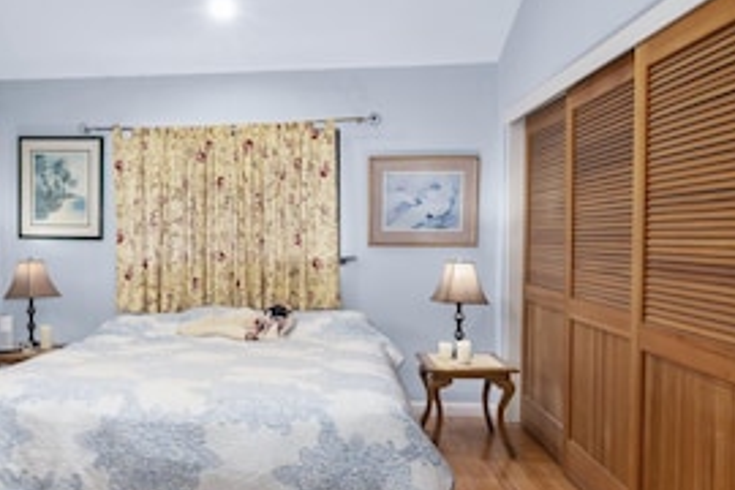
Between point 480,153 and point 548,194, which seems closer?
point 548,194

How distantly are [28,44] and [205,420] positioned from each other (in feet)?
10.3

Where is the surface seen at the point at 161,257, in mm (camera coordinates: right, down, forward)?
(-1472, 86, 4313)

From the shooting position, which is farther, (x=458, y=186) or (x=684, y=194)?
(x=458, y=186)

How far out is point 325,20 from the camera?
4054 mm

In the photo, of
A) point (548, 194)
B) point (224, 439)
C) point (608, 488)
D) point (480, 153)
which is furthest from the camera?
point (480, 153)

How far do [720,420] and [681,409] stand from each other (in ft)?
0.68

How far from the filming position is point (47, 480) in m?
2.14

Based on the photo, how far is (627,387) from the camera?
282cm

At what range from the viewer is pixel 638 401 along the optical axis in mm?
2659

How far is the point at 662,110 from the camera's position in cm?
253

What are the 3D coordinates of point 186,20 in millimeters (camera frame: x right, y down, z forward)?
(-1171, -1404, 3930)

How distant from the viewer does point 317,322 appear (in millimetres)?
3988

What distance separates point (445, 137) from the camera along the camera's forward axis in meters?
4.52

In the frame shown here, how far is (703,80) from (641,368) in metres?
1.06

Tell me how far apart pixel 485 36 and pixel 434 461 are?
9.69 ft

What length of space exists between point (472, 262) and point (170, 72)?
2.44m

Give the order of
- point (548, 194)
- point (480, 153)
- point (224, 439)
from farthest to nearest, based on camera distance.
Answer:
point (480, 153) → point (548, 194) → point (224, 439)

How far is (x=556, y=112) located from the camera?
146 inches

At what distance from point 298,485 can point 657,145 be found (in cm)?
178

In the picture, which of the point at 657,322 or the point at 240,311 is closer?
the point at 657,322

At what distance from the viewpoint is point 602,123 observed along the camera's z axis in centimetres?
310

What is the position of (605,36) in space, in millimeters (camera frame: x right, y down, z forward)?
(935, -858, 2914)
